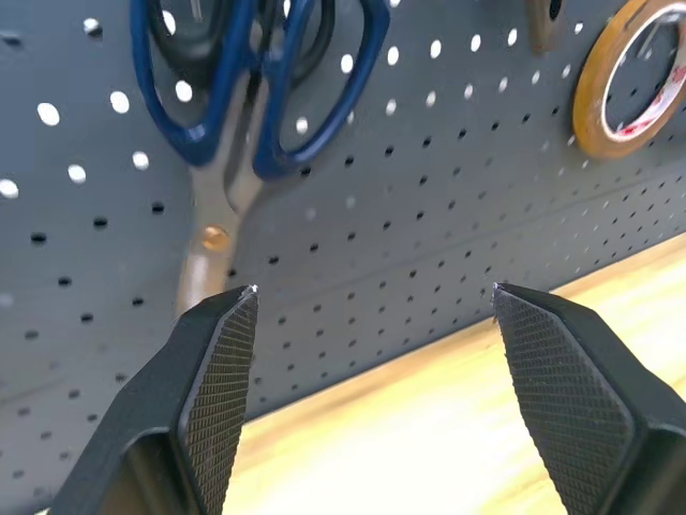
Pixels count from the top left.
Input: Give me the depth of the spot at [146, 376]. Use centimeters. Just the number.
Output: 6.7
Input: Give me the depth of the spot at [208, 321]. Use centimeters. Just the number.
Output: 8.0
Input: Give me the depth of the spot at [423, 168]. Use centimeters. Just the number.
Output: 23.8
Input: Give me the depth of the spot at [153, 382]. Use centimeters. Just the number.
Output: 6.6
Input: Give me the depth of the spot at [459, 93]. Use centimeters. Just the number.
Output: 21.8
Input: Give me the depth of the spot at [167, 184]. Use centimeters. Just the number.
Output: 17.7
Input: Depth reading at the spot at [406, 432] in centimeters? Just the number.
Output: 29.5
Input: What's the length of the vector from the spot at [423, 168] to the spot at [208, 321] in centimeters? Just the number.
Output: 18.5
